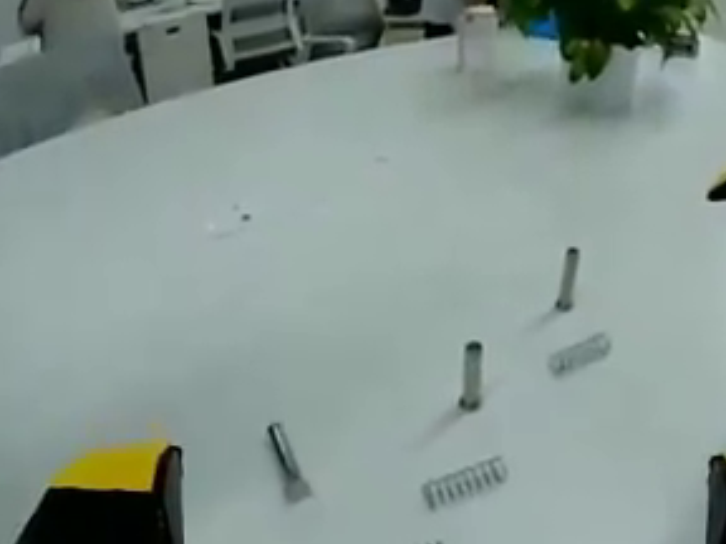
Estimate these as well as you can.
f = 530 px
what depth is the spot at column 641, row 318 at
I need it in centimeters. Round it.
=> 42 cm
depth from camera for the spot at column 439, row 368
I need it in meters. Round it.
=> 0.40 m
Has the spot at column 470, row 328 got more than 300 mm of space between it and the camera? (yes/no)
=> yes
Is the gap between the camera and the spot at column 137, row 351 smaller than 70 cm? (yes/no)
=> yes
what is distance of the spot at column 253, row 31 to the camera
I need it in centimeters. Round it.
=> 289 cm
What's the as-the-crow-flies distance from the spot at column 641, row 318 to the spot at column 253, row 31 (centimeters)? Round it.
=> 301 cm
